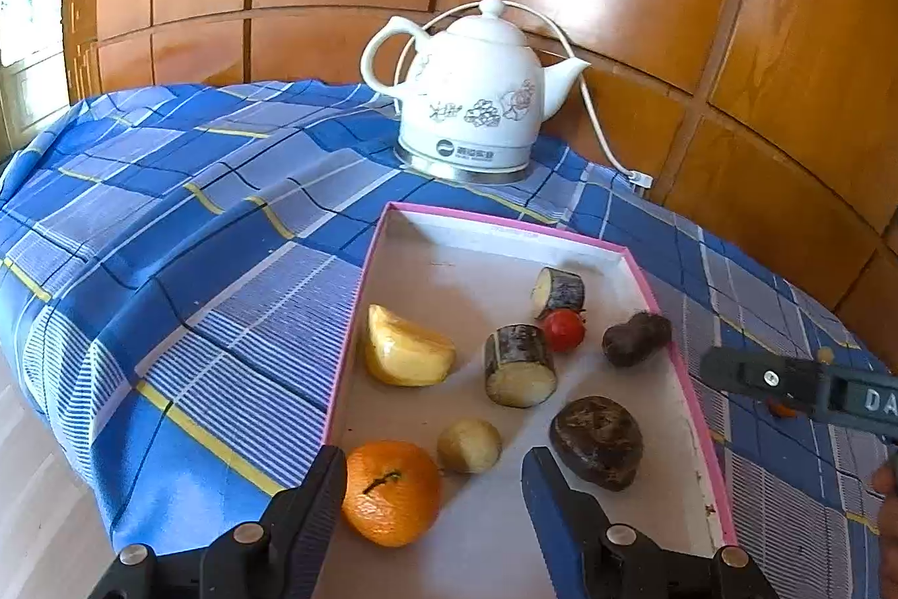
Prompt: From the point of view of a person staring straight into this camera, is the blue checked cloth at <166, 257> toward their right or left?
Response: right

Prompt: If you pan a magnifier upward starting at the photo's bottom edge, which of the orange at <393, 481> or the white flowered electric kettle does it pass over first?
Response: the orange

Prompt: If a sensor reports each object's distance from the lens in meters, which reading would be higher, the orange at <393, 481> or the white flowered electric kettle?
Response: the white flowered electric kettle

